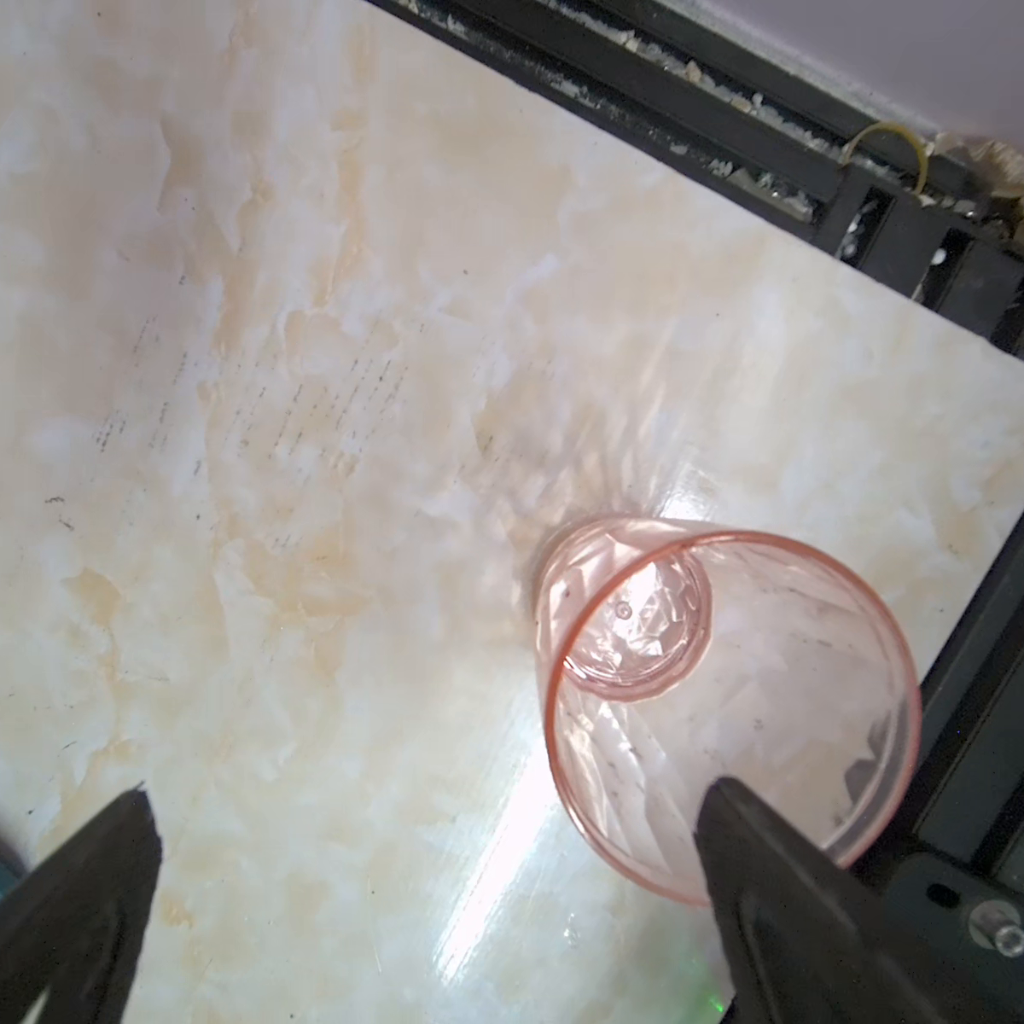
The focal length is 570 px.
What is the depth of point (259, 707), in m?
0.20
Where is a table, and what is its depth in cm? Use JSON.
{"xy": [77, 355], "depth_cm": 19.9}
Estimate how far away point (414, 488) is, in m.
0.20
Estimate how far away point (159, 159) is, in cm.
19.3
